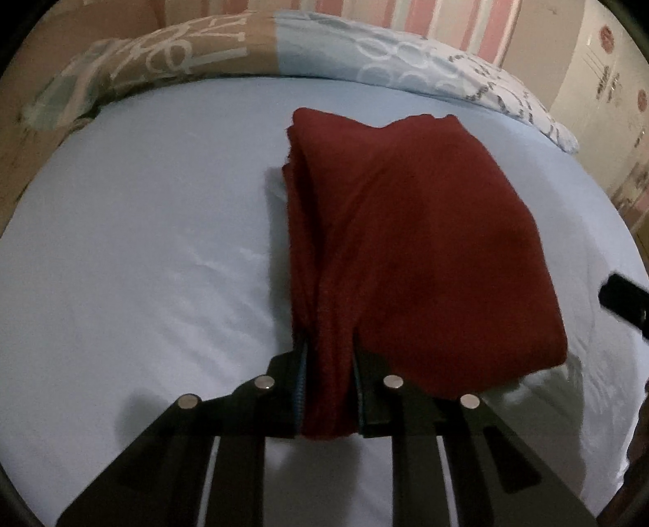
(1) How much deeper does the patterned pillow at x=367, y=64 sit in the image than the light blue bed sheet at x=140, y=244?
Solution: The patterned pillow at x=367, y=64 sits 276 mm further back.
(2) Figure out whether pixel x=490, y=138 or the dark red garment at x=408, y=244 is nearer the camera.
Solution: The dark red garment at x=408, y=244 is the nearer one.
(3) What's the camera's distance to pixel x=325, y=313?
Solution: That's 108 mm.
(4) distance camera pixel x=275, y=285
Solution: It's 179 mm away.
(5) Say whether pixel x=132, y=248 sits closer to the lens than pixel x=485, y=222 does. Yes or no?
Solution: No
(6) What depth does the camera see pixel x=300, y=152 at?
Solution: Its depth is about 170 mm.
